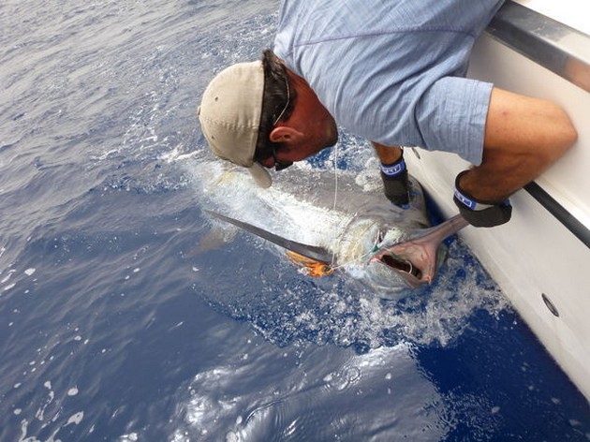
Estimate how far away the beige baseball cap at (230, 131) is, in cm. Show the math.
Opposite edges: (255, 60), (263, 188)
Actual size ≈ 23.8 cm
Size in the image = √((263 - 255)² + (188 - 60)²) = 128 px
Focal length ≈ 480 px
Distance from the camera = focal length × actual size / size in the image = 480 × 23.8 / 128 = 89.2 cm
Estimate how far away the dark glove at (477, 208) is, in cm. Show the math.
Opposite edges: (455, 179), (510, 220)
Actual size ≈ 12.7 cm
Size in the image = √((510 - 455)² + (220 - 179)²) = 69 px
Distance from the camera = focal length × actual size / size in the image = 480 × 12.7 / 69 = 88.3 cm
